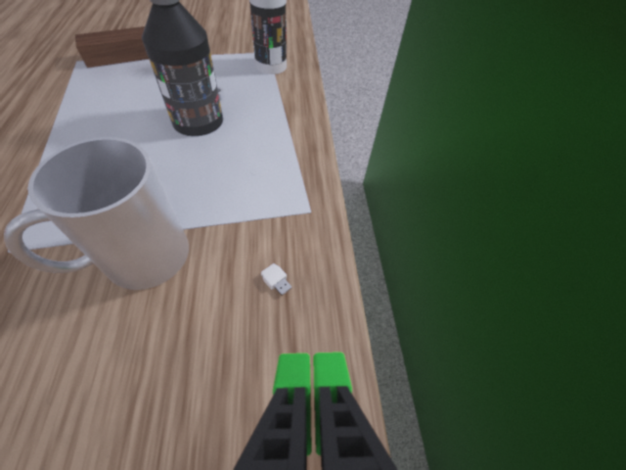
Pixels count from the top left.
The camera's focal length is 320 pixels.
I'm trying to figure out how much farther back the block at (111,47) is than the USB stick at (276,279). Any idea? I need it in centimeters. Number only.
18.3
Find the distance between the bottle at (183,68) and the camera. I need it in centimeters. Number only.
35.0
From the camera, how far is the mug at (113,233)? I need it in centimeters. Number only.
23.0
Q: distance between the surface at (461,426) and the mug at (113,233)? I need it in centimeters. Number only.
84.6
